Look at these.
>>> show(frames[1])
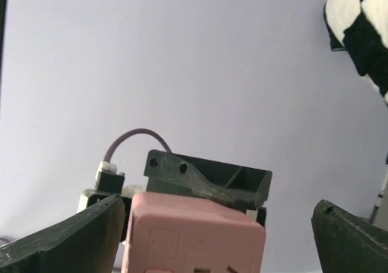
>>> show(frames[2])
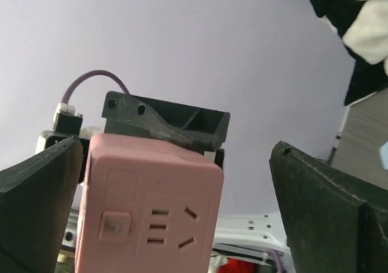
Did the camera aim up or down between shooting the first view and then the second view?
down

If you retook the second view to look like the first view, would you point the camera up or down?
up

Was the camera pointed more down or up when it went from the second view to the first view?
up

